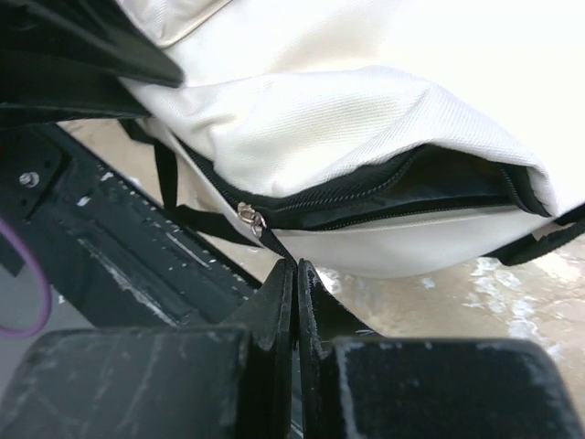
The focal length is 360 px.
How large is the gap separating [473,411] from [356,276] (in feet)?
0.749

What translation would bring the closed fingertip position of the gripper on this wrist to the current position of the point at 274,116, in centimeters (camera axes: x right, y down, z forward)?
(-0.9, -6.4, 0.4)

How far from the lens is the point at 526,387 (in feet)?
0.099

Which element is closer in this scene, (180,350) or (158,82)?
(180,350)

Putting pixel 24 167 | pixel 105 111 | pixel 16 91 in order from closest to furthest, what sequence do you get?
pixel 16 91
pixel 105 111
pixel 24 167

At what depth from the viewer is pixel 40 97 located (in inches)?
5.68

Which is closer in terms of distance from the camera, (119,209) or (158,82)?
(158,82)

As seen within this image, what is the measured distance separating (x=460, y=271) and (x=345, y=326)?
0.613 feet

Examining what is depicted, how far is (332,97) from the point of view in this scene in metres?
0.147

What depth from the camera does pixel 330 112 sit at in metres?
0.149

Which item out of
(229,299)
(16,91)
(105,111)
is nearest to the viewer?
(16,91)

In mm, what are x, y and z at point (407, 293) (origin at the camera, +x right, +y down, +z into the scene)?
(74, 47, 248)

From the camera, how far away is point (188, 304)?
277 millimetres

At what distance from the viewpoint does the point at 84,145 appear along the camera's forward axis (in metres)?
0.306

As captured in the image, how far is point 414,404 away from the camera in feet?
0.097

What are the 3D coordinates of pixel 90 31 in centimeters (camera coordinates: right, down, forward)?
(-8.3, -7.7, 14.1)

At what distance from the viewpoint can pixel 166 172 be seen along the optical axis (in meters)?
0.282

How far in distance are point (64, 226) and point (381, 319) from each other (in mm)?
270

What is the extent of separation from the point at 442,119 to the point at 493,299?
15.5 cm

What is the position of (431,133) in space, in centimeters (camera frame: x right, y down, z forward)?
(4.9, -3.4, 13.2)

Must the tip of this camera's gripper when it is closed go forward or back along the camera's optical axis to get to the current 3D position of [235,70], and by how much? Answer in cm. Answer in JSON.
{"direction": "forward", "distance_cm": 3.6}

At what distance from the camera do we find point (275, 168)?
0.527 feet

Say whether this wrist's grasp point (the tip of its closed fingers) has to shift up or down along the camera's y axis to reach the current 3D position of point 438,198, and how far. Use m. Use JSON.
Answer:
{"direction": "up", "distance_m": 0.029}

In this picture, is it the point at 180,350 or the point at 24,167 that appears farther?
the point at 24,167

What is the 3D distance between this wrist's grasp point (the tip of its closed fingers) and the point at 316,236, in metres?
0.027

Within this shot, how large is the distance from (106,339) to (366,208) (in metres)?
0.129
